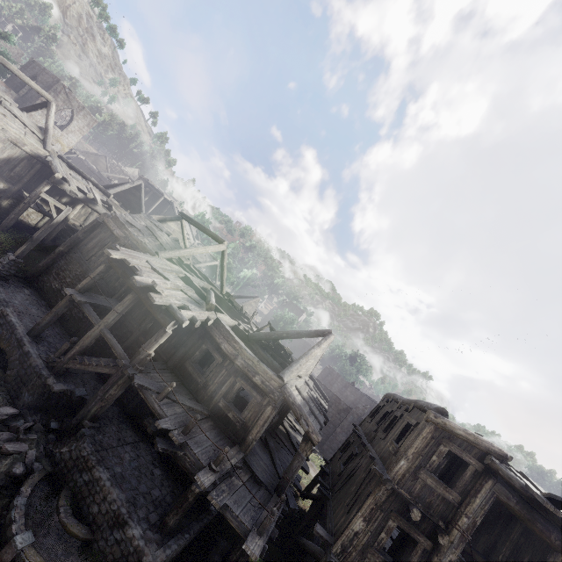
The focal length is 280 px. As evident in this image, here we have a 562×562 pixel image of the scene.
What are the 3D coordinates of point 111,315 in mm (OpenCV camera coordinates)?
(-7001, 1429, 11578)

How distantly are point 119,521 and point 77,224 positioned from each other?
72.9 ft

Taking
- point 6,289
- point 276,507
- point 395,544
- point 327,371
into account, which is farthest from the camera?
point 327,371

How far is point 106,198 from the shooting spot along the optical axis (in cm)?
2319

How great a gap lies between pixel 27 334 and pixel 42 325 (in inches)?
27.2

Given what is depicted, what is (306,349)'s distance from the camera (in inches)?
2282

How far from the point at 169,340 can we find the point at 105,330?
8.78 feet

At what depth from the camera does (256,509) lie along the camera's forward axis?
924 centimetres

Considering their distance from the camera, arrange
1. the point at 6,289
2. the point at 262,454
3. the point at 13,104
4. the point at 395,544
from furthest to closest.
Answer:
1. the point at 13,104
2. the point at 6,289
3. the point at 262,454
4. the point at 395,544

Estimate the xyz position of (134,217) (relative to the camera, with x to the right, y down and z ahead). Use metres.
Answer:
(-9.11, -3.96, 17.50)

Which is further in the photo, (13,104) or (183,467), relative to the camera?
(13,104)

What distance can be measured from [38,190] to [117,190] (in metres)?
8.92

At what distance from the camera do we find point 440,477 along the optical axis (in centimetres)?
1070

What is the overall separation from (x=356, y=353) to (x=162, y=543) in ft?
232

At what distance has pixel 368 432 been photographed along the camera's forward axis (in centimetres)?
1520

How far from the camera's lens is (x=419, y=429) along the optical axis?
965 cm

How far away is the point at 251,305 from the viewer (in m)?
40.8

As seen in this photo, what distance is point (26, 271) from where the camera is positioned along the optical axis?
17.7 metres

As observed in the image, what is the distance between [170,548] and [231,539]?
4094mm

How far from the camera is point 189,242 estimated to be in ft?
162

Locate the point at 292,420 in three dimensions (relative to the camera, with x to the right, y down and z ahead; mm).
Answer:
(829, 9736, 19656)

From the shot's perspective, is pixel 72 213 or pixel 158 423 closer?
pixel 158 423
